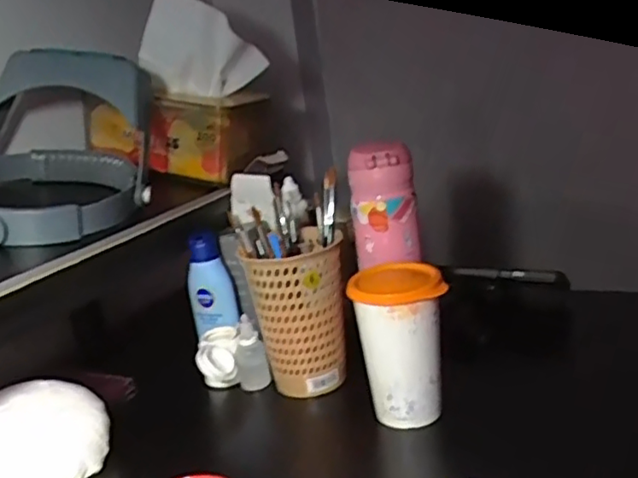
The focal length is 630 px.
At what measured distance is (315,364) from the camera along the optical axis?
0.598 meters

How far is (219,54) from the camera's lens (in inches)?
28.86

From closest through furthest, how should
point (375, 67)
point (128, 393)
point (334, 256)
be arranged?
1. point (334, 256)
2. point (128, 393)
3. point (375, 67)

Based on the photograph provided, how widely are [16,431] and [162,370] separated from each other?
0.280 meters

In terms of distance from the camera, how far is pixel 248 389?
64.2cm

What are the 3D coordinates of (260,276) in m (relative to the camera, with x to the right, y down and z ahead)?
(-0.053, 0.035, 0.574)

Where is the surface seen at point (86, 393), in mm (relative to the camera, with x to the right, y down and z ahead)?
(-212, 141, 576)

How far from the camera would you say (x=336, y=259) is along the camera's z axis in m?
0.604

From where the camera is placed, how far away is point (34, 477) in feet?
1.663

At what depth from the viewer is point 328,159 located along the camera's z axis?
118.8 centimetres

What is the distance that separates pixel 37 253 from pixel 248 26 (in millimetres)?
734

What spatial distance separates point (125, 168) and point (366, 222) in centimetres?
29.3

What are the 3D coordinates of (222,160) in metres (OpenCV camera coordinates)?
(-0.111, -0.090, 0.730)

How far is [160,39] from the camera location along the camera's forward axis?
29.33 inches

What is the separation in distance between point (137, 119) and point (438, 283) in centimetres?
35.7

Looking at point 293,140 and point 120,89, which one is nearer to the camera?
point 120,89

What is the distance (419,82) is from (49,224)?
56.2 cm

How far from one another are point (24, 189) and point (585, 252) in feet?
2.656

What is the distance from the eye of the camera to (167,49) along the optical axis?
74.9cm

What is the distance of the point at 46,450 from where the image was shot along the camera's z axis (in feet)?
1.705

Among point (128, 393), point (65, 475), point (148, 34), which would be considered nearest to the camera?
point (65, 475)

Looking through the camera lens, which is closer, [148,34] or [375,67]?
[148,34]

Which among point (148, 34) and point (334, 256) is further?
point (148, 34)
